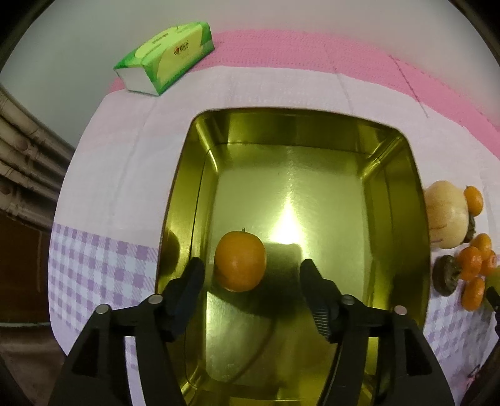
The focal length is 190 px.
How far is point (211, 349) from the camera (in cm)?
12.7
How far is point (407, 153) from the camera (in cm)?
11.2
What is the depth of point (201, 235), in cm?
15.2
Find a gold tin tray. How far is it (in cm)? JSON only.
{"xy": [328, 188], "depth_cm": 15.5}
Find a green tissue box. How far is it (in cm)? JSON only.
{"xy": [150, 69], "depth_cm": 16.8}
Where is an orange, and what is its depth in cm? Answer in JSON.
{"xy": [240, 253], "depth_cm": 11.5}
